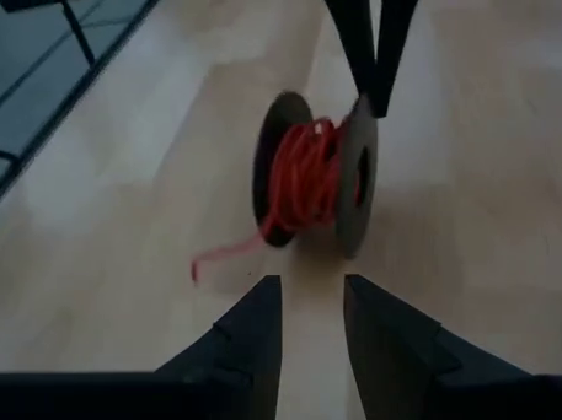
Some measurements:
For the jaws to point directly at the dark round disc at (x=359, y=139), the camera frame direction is up.
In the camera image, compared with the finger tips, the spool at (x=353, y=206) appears higher.
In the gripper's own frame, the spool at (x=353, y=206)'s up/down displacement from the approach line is 0.5 cm up.
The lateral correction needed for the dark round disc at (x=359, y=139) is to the right.
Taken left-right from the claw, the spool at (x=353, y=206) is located 2.1 cm right.
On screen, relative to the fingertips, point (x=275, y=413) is lower.
